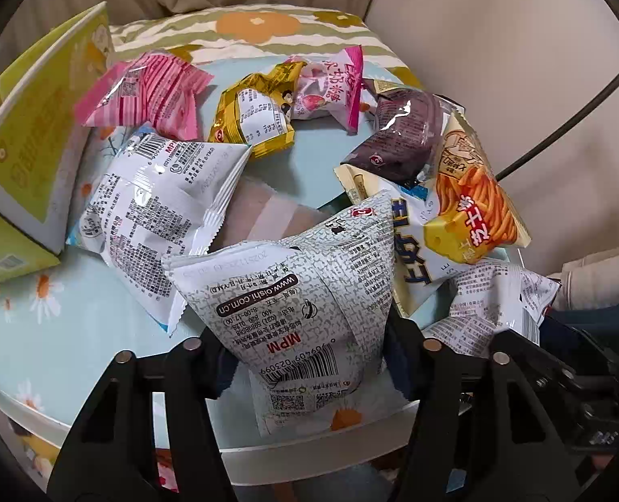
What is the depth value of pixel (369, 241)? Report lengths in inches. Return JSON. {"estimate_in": 3.8}
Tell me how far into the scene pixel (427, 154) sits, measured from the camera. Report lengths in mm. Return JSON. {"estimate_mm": 169}
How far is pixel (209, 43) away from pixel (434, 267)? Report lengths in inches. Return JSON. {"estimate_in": 31.5}
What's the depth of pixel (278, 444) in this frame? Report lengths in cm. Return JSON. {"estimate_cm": 12.5}
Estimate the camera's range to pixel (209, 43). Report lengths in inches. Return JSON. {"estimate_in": 19.4}
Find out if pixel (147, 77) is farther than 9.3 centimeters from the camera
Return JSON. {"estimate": true}
